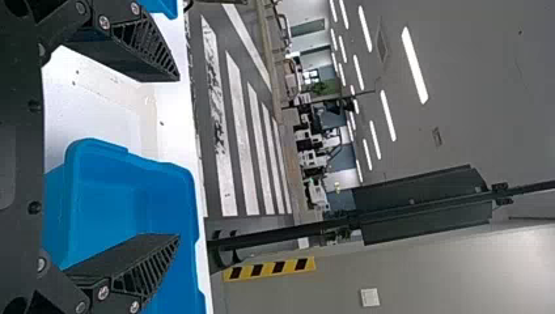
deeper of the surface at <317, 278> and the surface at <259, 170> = The surface at <259, 170>.
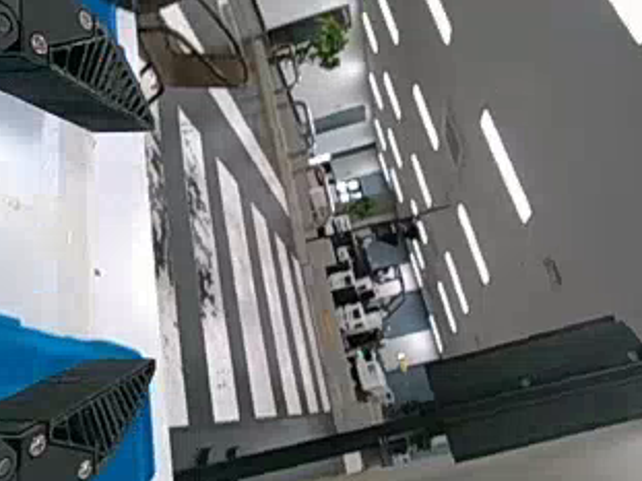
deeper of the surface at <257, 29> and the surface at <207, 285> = The surface at <257, 29>.
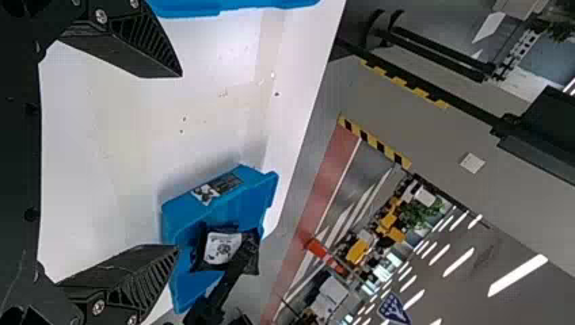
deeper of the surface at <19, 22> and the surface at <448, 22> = The surface at <448, 22>.
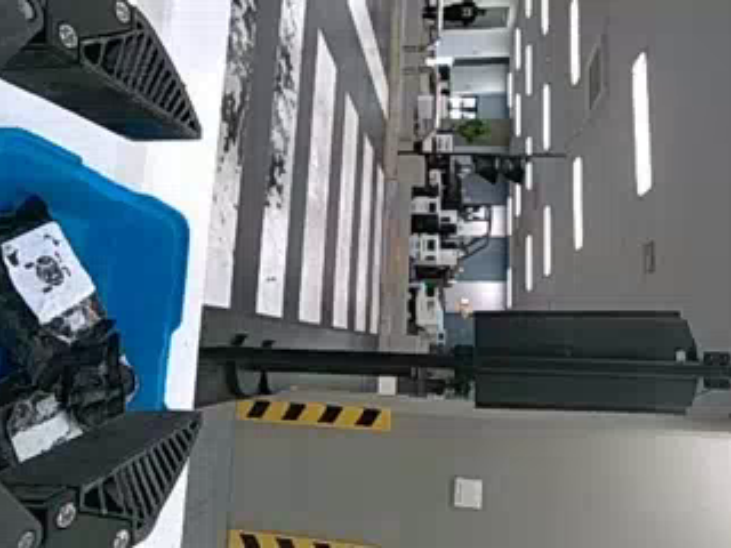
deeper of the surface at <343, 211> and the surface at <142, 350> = The surface at <343, 211>.
